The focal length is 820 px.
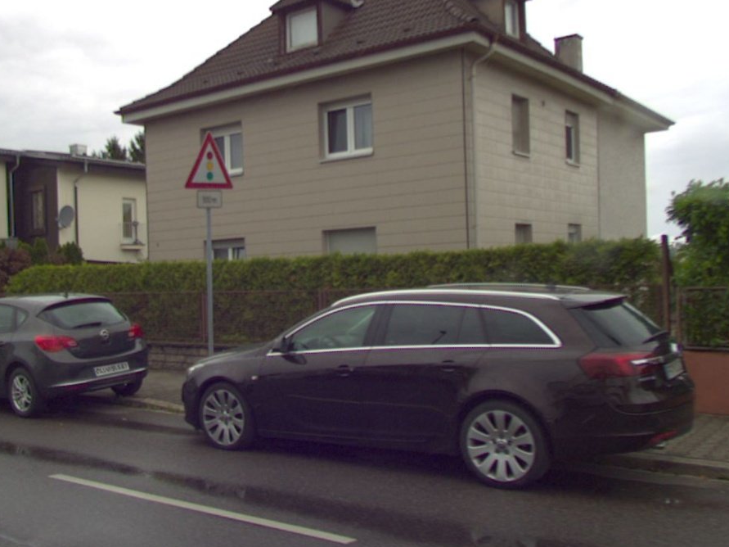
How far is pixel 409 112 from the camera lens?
17.7 m

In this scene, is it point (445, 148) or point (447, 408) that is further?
point (445, 148)

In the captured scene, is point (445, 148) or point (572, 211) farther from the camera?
point (572, 211)

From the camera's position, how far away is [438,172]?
56.5ft

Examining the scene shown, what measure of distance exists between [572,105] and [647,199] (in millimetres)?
7426

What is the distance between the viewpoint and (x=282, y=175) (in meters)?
19.5

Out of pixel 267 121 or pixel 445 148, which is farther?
pixel 267 121

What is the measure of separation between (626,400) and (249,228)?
14882 millimetres

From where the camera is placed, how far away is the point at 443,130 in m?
17.2

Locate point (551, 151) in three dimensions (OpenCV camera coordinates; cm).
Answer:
(445, -286, 2078)

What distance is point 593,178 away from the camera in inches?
919

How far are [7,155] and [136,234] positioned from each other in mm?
6497

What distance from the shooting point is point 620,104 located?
79.2ft

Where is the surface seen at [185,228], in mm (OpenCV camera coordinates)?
(-4771, -1157, 21300)

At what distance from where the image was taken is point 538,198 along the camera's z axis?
20.0 meters

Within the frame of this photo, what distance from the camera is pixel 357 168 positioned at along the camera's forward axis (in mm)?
18349

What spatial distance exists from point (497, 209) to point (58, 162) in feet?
69.3

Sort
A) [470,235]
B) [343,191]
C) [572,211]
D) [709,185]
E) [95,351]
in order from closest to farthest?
[709,185] → [95,351] → [470,235] → [343,191] → [572,211]

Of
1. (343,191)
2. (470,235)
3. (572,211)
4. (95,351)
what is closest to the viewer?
(95,351)

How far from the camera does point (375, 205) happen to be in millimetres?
18093

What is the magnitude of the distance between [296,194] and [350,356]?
12648mm

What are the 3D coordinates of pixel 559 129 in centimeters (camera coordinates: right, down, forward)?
(473, -345, 2127)

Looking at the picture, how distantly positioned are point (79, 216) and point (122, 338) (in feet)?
81.6
